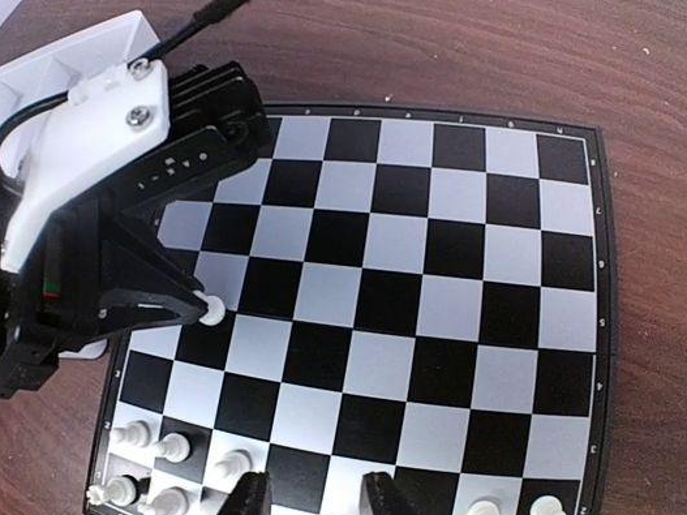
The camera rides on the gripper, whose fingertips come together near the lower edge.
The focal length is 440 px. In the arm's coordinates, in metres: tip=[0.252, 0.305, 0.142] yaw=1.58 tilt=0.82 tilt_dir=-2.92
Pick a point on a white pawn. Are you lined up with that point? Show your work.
White pawn: pixel (545, 511)
Going straight down, the gripper lands at: (367, 457)
Error right in the image ~ 0.085 m
Error up in the image ~ -0.036 m
Image right, in the arm's axes = (cos(yaw), sin(yaw)) = (cos(1.58), sin(1.58)) = (-0.009, 1.000)
Image up, in the arm's axes = (-sin(yaw), cos(yaw)) = (-1.000, -0.009)
Move = error right * image right + error up * image up = 0.085 * (-0.009, 1.000) + (-0.036) * (-1.000, -0.009) = (0.035, 0.085) m
Target = tip + move = (0.252, 0.305) + (0.035, 0.085) = (0.287, 0.390) m
Length of the move = sqrt(0.035**2 + 0.085**2) = 0.092 m
Lined up (within 0.02 m)? 0.092 >= 0.02, so no
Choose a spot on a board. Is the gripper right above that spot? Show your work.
Board: pixel (409, 264)
Going straight down, the gripper lands at: (367, 457)
Error right in the image ~ 0.026 m
Error up in the image ~ 0.096 m
Image right, in the arm's axes = (cos(yaw), sin(yaw)) = (cos(1.58), sin(1.58)) = (-0.009, 1.000)
Image up, in the arm's axes = (-sin(yaw), cos(yaw)) = (-1.000, -0.009)
Move = error right * image right + error up * image up = 0.026 * (-0.009, 1.000) + 0.096 * (-1.000, -0.009) = (-0.096, 0.025) m
Target = tip + move = (0.252, 0.305) + (-0.096, 0.025) = (0.156, 0.330) m
Length of the move = sqrt((-0.096)**2 + 0.025**2) = 0.099 m
Lined up (within 0.02 m)? 0.099 >= 0.02, so no
